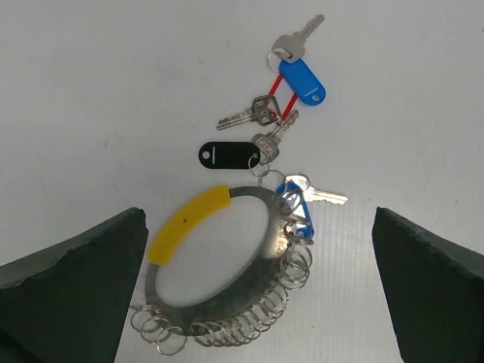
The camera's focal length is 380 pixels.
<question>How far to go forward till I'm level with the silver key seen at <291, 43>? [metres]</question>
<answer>0.20 metres along the approach axis.</answer>
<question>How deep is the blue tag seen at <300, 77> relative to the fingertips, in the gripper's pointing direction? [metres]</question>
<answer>Roughly 0.18 metres.</answer>
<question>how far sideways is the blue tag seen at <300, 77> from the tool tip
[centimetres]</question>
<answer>Something like 3 centimetres right.</answer>
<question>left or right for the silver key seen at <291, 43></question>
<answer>Looks like right.</answer>
